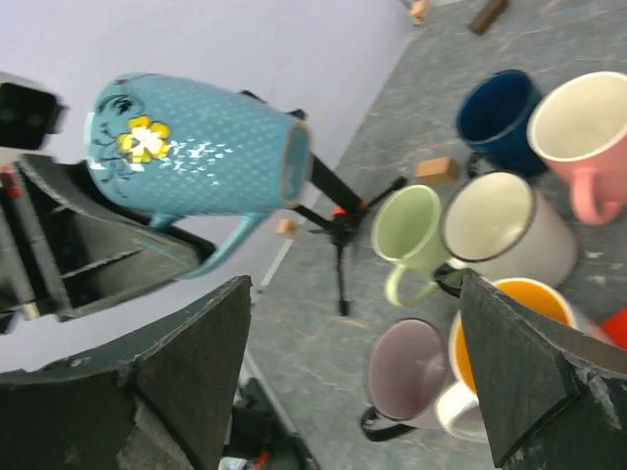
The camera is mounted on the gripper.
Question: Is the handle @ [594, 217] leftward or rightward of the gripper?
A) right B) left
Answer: A) right

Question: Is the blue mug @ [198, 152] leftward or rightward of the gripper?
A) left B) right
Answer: A) left

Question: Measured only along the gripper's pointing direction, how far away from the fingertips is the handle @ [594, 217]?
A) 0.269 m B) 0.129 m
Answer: B) 0.129 m

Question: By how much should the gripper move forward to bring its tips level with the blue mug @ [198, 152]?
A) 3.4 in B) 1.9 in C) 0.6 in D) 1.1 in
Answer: A) 3.4 in

